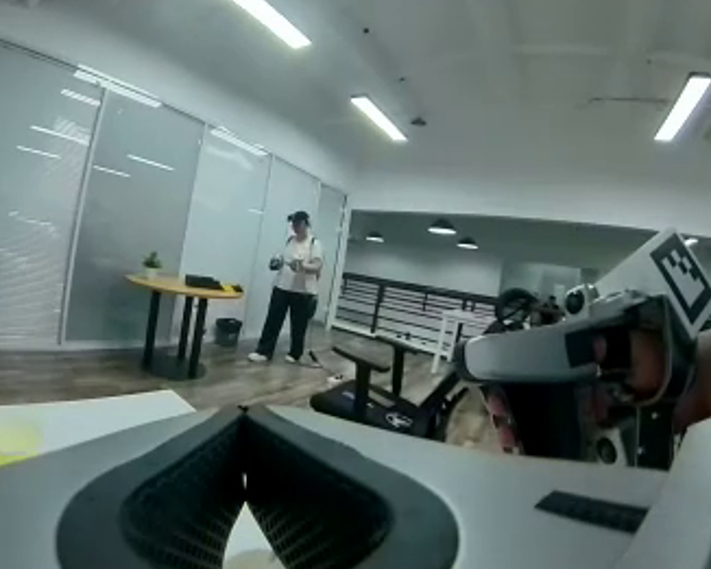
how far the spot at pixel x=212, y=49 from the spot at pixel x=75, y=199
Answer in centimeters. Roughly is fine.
I get 201 cm.
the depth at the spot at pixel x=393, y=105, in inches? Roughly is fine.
Roughly 161 in.
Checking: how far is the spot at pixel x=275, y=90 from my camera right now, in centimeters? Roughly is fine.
I'd estimate 338 cm.
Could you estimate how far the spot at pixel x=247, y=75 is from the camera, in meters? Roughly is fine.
2.96 m.
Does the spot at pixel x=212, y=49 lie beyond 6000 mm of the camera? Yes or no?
No
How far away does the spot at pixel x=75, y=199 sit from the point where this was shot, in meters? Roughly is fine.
Somewhere near 1.72 m.
